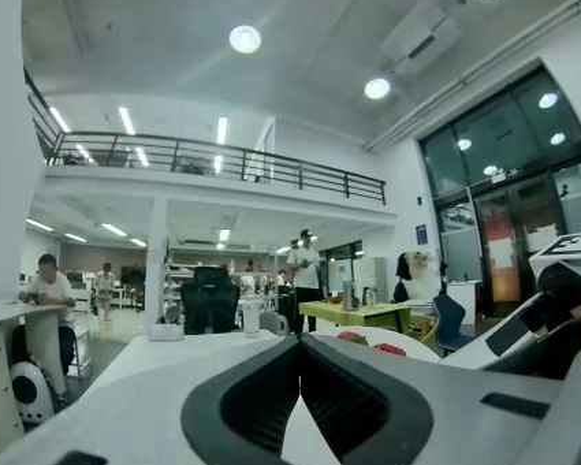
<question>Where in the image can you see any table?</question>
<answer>(178, 353)</answer>
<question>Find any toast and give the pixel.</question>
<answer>This photo doesn't show any toast.</answer>
